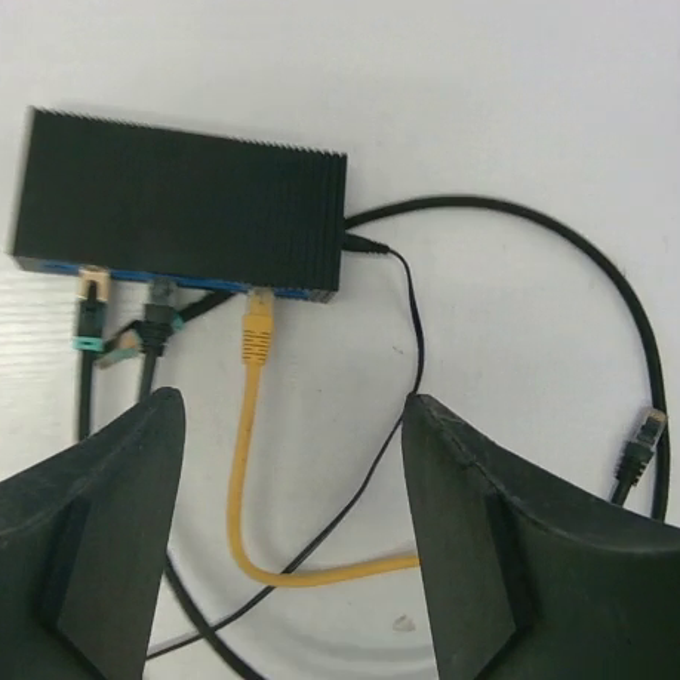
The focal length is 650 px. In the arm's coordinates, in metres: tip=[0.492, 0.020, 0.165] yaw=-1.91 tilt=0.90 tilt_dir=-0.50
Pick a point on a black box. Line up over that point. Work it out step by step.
Black box: pixel (202, 209)
Where the gripper would land: (228, 365)
Error right in the image ~ -0.014 m
Error up in the image ~ 0.070 m
Image right, in the arm's axes = (cos(yaw), sin(yaw)) = (cos(-1.91), sin(-1.91)) = (-0.333, -0.943)
Image up, in the arm's axes = (-sin(yaw), cos(yaw)) = (0.943, -0.333)
Move = error right * image right + error up * image up = -0.014 * (-0.333, -0.943) + 0.070 * (0.943, -0.333) = (0.071, -0.010) m
Goal = tip + move = (0.492, 0.020) + (0.071, -0.010) = (0.563, 0.010) m
Length of the move = sqrt(0.071**2 + (-0.010)**2) = 0.072 m
Lined up already (within 0.02 m)? 0.072 >= 0.02, so no
